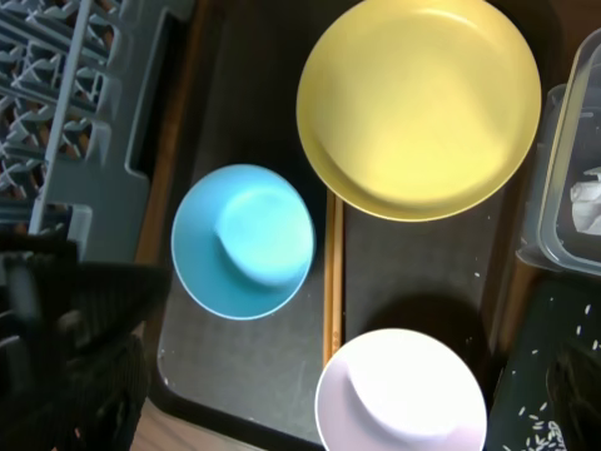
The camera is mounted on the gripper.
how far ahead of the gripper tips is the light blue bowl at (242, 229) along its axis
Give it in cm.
Approx. 25.2cm.
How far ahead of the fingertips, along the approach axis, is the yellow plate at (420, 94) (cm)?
Approx. 27.4cm.
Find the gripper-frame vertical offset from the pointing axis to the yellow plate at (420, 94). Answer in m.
0.030m up.
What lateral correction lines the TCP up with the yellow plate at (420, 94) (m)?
0.061m to the right.
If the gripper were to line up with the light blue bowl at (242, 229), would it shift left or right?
Left.
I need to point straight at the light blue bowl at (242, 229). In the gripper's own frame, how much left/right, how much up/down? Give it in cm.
9.1cm to the left, 8.3cm down.
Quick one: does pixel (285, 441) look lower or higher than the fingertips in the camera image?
Lower.
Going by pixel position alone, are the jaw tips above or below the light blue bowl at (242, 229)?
Below.
